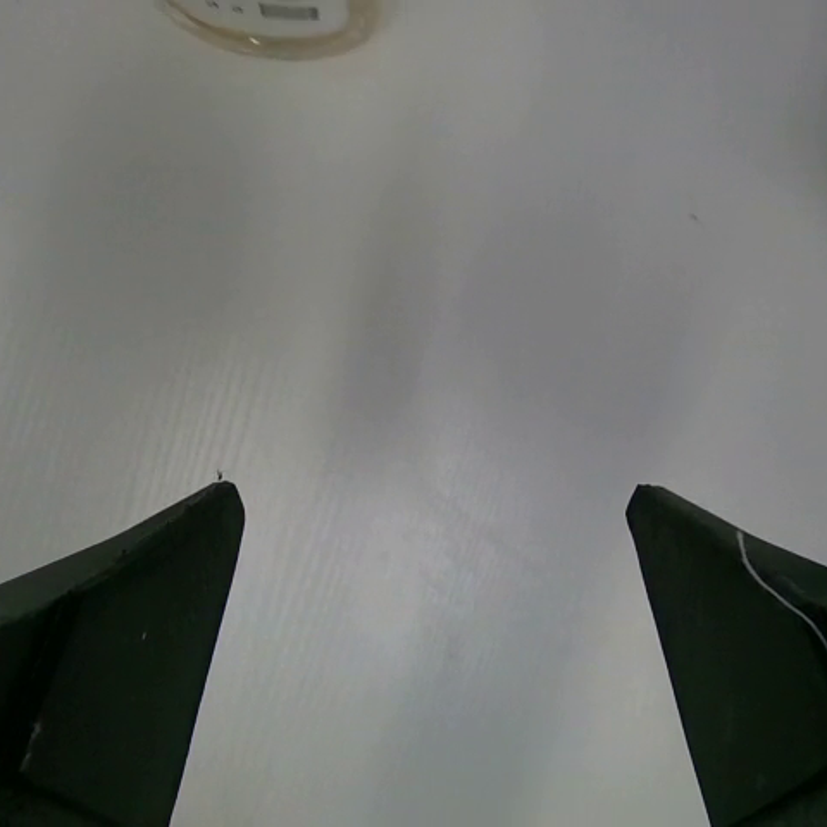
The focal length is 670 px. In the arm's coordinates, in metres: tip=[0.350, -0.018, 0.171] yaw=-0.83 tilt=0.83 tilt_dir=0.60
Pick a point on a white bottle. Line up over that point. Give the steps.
White bottle: at (295, 30)
Spot straight below the gripper: (391, 445)
Offset right in the image ~ -0.044 m
Offset up in the image ~ 0.184 m
Image right, in the arm's axes = (cos(yaw), sin(yaw)) = (cos(-0.83), sin(-0.83)) = (0.675, -0.738)
Image up, in the arm's axes = (-sin(yaw), cos(yaw)) = (0.738, 0.675)
Move = offset right * image right + offset up * image up = -0.044 * (0.675, -0.738) + 0.184 * (0.738, 0.675) = (0.106, 0.157) m
New position = tip + move = (0.350, -0.018) + (0.106, 0.157) = (0.456, 0.139) m
Length of the move = sqrt(0.106**2 + 0.157**2) = 0.189 m
Lined up before the move (within 0.02 m)? 0.189 >= 0.02, so no
